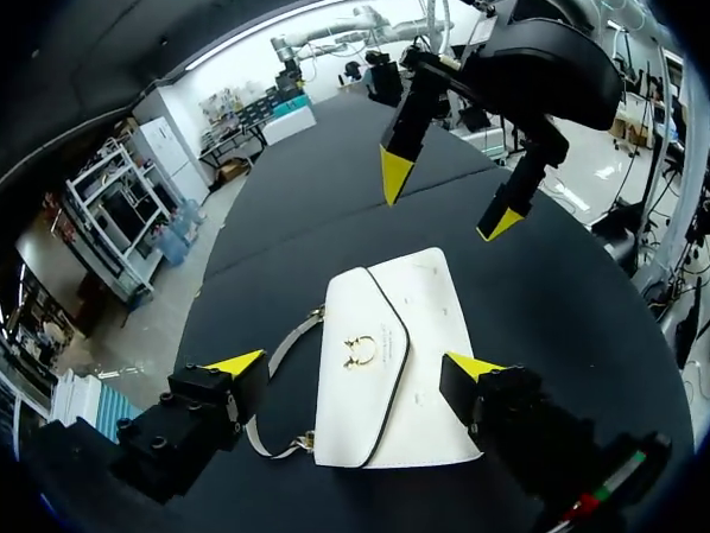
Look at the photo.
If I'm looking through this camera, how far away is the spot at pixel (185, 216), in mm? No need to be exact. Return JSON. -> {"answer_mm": 2869}
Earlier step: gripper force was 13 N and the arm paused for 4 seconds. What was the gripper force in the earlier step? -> The gripper force was 13 N.
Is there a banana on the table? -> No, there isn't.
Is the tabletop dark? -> Yes, it's dark.
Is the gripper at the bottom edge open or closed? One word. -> Open
